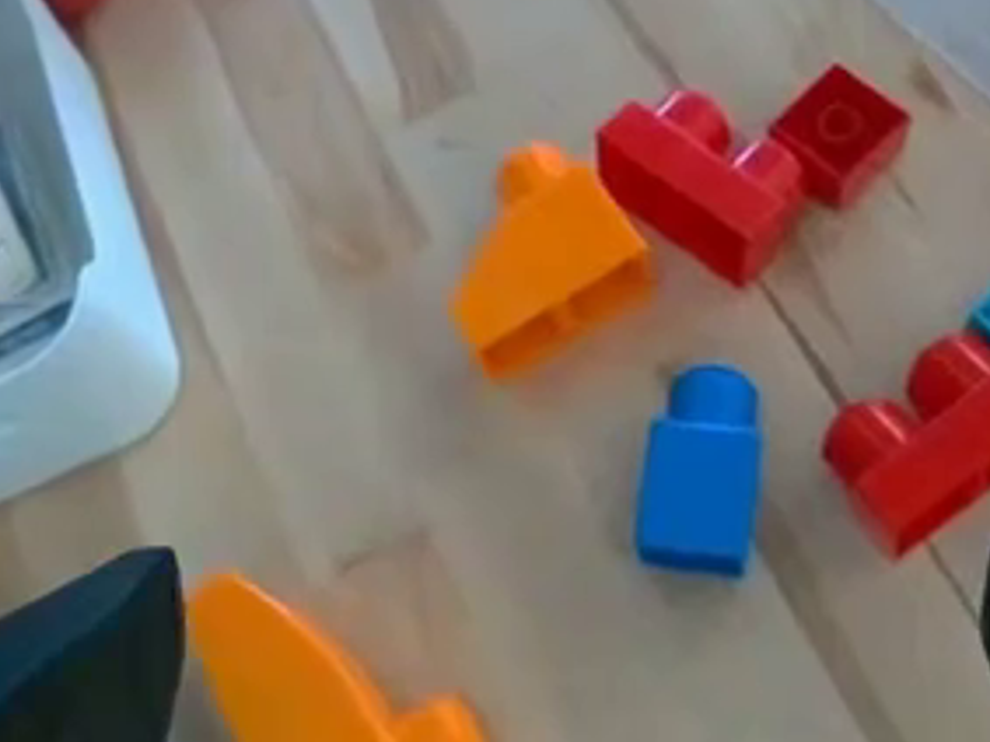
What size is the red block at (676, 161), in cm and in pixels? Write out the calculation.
Real span ~ 6.6 cm
Opposite edges: (612, 119), (784, 233)
Span in the image = sqrt((784 - 612)**2 + (233 - 119)**2) = 206 px
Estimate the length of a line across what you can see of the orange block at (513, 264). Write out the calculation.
Real span ~ 5.9 cm
Opposite edges: (454, 301), (615, 203)
Span in the image = sqrt((615 - 454)**2 + (301 - 203)**2) = 188 px
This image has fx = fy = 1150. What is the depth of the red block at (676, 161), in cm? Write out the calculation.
Distance from the camera = focal length * real span / span in the image = 1150 * 6.6 / 206 = 36.8 cm
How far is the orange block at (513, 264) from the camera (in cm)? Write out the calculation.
Distance from the camera = focal length * real span / span in the image = 1150 * 5.9 / 188 = 36.1 cm
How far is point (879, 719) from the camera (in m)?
0.32
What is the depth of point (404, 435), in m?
0.38
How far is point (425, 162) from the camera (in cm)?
41.3
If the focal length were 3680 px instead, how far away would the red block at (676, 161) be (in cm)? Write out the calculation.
Distance from the camera = focal length * real span / span in the image = 3680 * 6.6 / 206 = 117.9 cm
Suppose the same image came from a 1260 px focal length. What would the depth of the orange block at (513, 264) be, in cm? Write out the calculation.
Distance from the camera = focal length * real span / span in the image = 1260 * 5.9 / 188 = 39.5 cm
